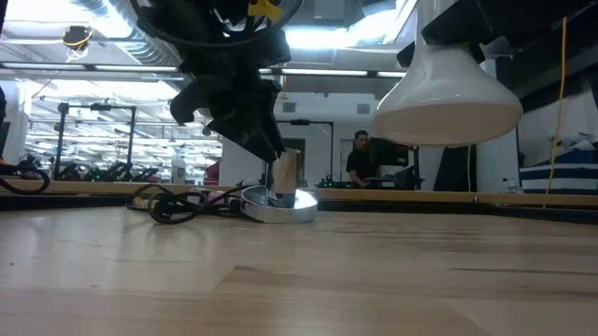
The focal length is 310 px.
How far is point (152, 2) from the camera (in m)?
0.344
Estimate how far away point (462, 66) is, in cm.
25.4
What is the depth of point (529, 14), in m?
0.185
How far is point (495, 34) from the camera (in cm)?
19.5
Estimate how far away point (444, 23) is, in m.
0.194
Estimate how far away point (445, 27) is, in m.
0.194
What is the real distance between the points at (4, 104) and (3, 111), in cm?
1.0
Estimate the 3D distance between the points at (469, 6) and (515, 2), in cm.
3.0
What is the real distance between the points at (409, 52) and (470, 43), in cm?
5.7
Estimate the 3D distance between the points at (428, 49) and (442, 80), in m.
0.087
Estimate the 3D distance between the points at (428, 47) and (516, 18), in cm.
6.2
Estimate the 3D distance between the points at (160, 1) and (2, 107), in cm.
26.2
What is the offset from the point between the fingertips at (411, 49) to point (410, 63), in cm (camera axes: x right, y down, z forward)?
0.6, 0.3, 1.8
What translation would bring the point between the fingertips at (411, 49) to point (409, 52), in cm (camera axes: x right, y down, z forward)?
0.5, -0.5, 1.9
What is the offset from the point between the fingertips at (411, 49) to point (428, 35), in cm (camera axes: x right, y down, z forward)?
0.3, -0.1, -2.2
